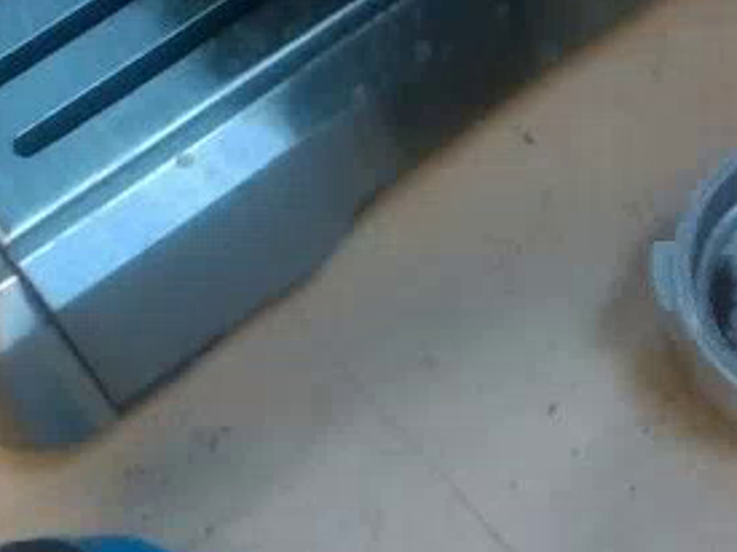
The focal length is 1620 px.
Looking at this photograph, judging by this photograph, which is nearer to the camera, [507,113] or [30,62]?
[30,62]

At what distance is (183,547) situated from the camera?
0.326 meters

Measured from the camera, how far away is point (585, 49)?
0.370 metres

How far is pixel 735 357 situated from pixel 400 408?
0.232 feet

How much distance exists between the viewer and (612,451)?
0.334 metres

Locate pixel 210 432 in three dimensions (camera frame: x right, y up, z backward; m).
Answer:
(-0.033, -0.033, -0.336)

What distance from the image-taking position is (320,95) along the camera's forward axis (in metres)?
0.306

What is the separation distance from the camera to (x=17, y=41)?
306 millimetres

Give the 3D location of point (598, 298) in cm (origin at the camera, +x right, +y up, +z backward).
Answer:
(4.9, -0.5, -34.7)

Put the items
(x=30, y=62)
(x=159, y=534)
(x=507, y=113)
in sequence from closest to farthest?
(x=30, y=62) < (x=159, y=534) < (x=507, y=113)

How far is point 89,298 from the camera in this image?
0.293 metres

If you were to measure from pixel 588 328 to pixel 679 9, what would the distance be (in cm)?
8.1

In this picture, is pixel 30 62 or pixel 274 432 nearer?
pixel 30 62

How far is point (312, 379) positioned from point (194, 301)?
0.127 feet

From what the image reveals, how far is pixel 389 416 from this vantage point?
33.7cm

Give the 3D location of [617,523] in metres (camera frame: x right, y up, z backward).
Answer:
(0.051, -0.050, -0.328)

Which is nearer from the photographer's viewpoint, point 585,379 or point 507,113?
point 585,379

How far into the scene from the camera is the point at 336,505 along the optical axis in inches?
12.98

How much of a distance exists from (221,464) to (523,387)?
65 mm

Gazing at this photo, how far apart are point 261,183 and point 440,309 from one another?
0.199ft

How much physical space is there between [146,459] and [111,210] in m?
0.064

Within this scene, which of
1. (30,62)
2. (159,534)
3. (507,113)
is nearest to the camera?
(30,62)

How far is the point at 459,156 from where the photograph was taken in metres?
0.360
